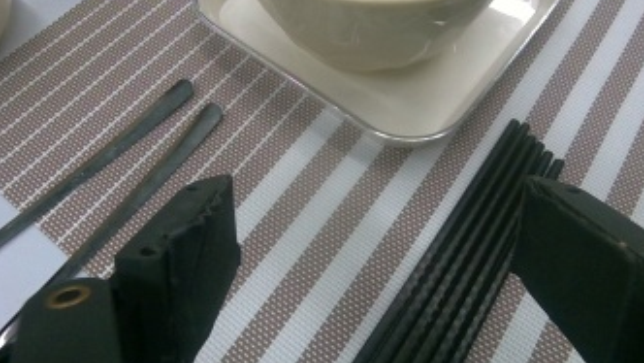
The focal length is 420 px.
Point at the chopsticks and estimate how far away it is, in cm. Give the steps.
Position in the image: (454, 274)
Edge pixels: (422, 261), (490, 306)
Apparent size = √((490 − 422)² + (306 − 261)²) = 82 px
Actual size ≈ 3.0 cm
Depth = focal length × actual size ÷ apparent size = 420 × 3.0 ÷ 82 = 15.4 cm
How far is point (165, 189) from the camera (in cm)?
18.2
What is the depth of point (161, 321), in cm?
6.7
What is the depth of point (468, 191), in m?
0.179
